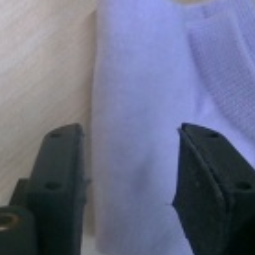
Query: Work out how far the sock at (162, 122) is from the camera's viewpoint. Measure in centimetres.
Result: 12.9
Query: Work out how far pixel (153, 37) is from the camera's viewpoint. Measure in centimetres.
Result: 13.5
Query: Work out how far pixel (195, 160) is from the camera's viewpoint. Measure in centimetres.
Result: 8.8
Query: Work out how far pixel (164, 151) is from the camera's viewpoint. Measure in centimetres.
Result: 12.5
